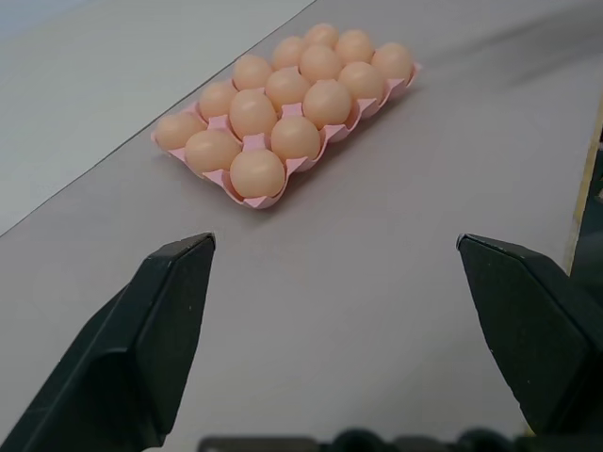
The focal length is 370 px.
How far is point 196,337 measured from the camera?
88 mm

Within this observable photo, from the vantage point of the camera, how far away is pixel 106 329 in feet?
0.202

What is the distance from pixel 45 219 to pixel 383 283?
272 millimetres

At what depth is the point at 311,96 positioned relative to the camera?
292 mm

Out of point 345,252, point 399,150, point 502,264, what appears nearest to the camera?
point 502,264

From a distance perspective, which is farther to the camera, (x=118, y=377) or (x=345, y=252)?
(x=345, y=252)

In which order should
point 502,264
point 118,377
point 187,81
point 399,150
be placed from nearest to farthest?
point 118,377, point 502,264, point 399,150, point 187,81

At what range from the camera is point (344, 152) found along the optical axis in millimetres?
315

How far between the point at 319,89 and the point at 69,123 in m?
0.277

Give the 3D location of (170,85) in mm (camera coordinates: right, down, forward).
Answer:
(-149, -162, 416)

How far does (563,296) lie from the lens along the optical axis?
67 millimetres

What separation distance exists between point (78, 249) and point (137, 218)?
1.84 inches

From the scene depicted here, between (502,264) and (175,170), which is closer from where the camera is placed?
(502,264)

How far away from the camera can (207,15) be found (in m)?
0.526

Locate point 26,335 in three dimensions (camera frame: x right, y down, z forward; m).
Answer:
(-0.175, 0.068, 0.232)

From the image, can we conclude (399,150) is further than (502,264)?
Yes

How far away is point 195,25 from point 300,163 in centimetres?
35.7

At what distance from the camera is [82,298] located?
0.246 m

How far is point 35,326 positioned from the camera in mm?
236

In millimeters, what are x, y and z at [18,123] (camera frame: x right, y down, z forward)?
(-308, -114, 396)

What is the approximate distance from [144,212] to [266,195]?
0.103 m

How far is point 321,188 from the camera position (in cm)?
28.9

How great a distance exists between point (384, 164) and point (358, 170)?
0.88 inches
